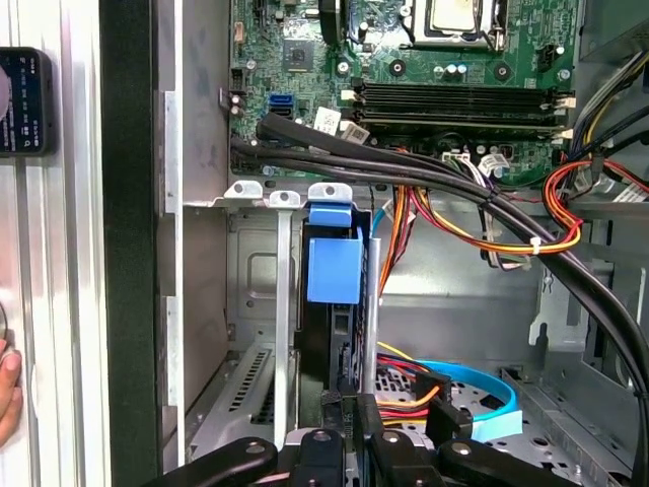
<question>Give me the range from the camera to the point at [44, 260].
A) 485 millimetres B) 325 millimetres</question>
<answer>B</answer>
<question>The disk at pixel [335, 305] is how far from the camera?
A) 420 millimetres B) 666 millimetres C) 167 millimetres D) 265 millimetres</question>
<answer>C</answer>
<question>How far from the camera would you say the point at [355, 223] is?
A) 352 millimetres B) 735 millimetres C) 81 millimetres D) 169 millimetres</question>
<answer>D</answer>
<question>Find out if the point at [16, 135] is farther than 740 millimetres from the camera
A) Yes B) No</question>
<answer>B</answer>
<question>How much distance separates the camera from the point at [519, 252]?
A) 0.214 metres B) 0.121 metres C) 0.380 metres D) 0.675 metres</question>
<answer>A</answer>
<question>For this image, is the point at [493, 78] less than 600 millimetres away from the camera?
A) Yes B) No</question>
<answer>A</answer>
